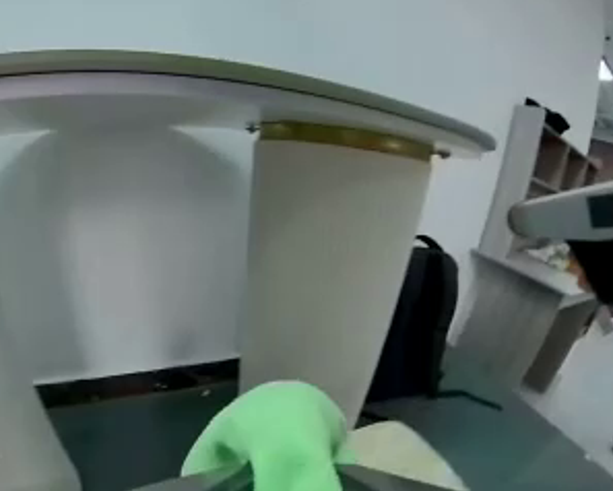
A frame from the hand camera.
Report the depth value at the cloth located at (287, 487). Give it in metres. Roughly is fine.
0.08 m
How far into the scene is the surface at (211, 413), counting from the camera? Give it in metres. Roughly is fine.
0.78 m
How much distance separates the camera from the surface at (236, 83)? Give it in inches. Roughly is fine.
9 in
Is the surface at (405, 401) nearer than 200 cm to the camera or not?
yes
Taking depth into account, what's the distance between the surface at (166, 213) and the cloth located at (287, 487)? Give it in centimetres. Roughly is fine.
72 cm
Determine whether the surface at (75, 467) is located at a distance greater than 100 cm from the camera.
no
